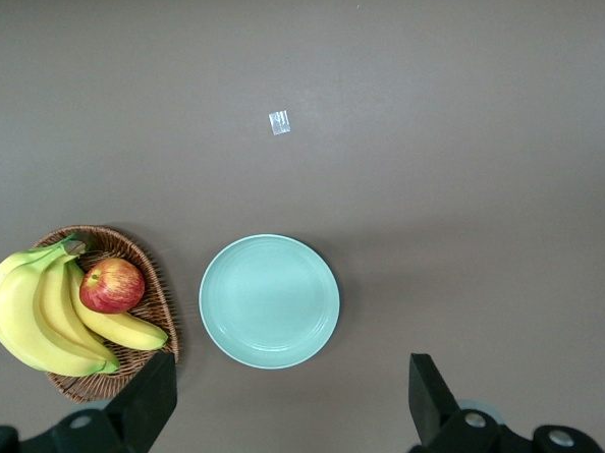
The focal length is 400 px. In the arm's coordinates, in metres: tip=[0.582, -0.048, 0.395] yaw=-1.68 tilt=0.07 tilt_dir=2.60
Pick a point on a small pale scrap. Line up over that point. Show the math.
Small pale scrap: pixel (279, 121)
Going straight down, the gripper lands at: (320, 213)
Gap right in the picture ~ -0.054 m
Gap up in the picture ~ 0.129 m
Picture right, in the arm's axes = (cos(yaw), sin(yaw)) = (cos(-1.68), sin(-1.68)) = (-0.109, -0.994)
Picture up, in the arm's axes = (-sin(yaw), cos(yaw)) = (0.994, -0.109)
Move = gap right * picture right + gap up * picture up = -0.054 * (-0.109, -0.994) + 0.129 * (0.994, -0.109) = (0.134, 0.040) m
Target = tip + move = (0.582, -0.048) + (0.134, 0.040) = (0.716, -0.008) m
Distance to move = sqrt(0.134**2 + 0.040**2) = 0.140 m
Lined up already (within 0.02 m)? 0.140 >= 0.02, so no
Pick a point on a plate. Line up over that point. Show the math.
Plate: pixel (269, 299)
Going straight down, the gripper lands at: (320, 213)
Gap right in the picture ~ -0.077 m
Gap up in the picture ~ -0.126 m
Picture right, in the arm's axes = (cos(yaw), sin(yaw)) = (cos(-1.68), sin(-1.68)) = (-0.109, -0.994)
Picture up, in the arm's axes = (-sin(yaw), cos(yaw)) = (0.994, -0.109)
Move = gap right * picture right + gap up * picture up = -0.077 * (-0.109, -0.994) + (-0.126) * (0.994, -0.109) = (-0.117, 0.090) m
Target = tip + move = (0.582, -0.048) + (-0.117, 0.090) = (0.465, 0.042) m
Distance to move = sqrt((-0.117)**2 + 0.090**2) = 0.148 m
Lined up already (within 0.02 m)? 0.148 >= 0.02, so no
